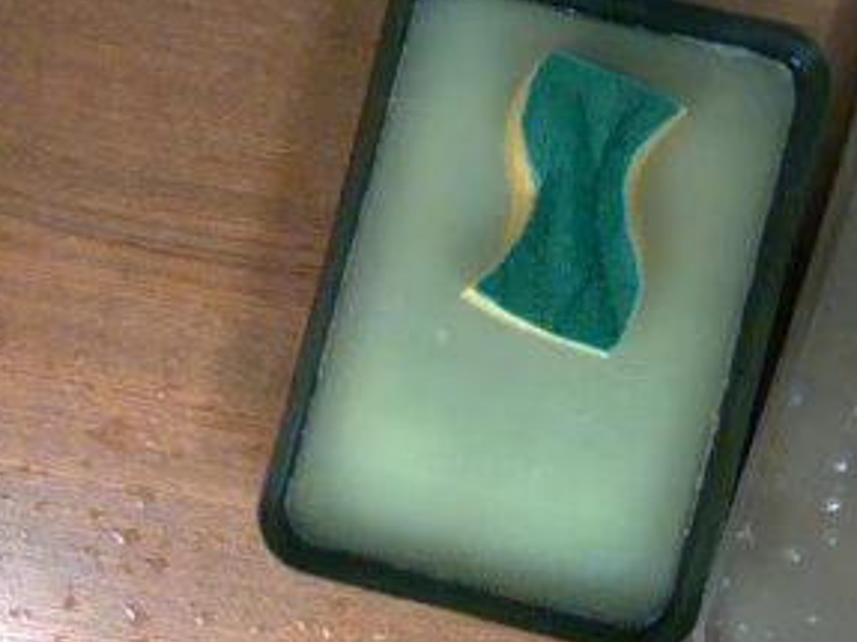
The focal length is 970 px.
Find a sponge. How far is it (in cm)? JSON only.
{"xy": [577, 207], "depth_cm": 41.8}
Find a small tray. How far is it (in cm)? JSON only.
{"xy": [297, 425], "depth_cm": 43.2}
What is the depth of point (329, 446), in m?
0.43
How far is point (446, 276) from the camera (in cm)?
43.7
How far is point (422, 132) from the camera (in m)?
0.44
